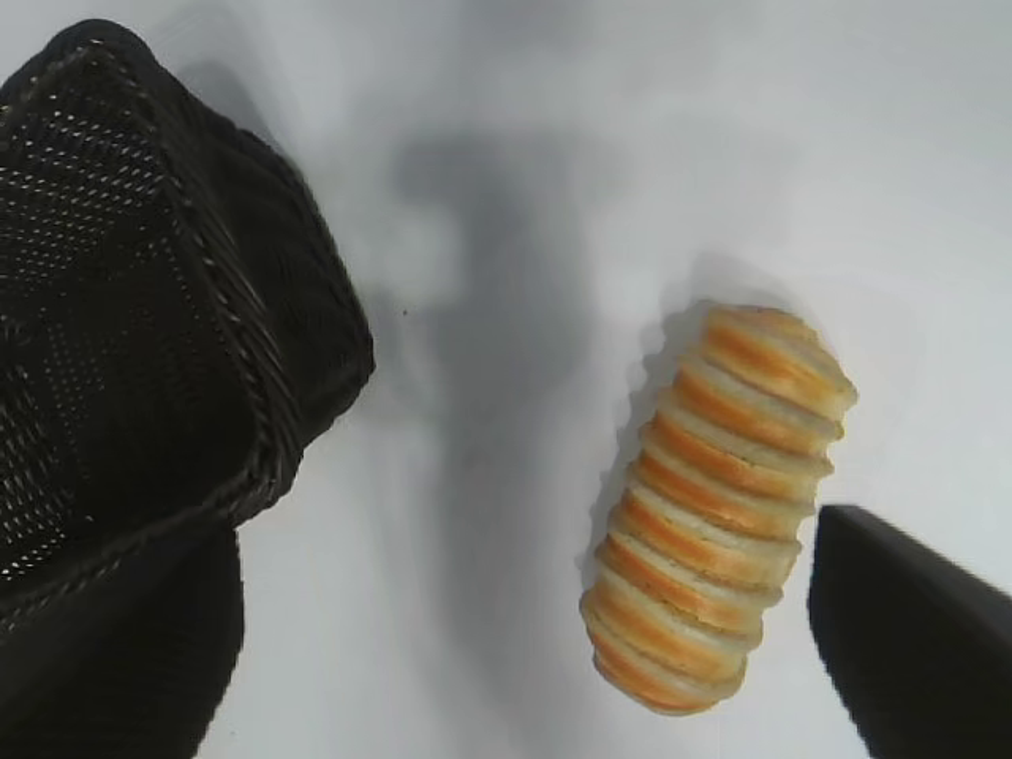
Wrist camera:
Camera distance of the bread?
around 256 mm
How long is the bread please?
around 138 mm
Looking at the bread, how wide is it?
around 61 mm
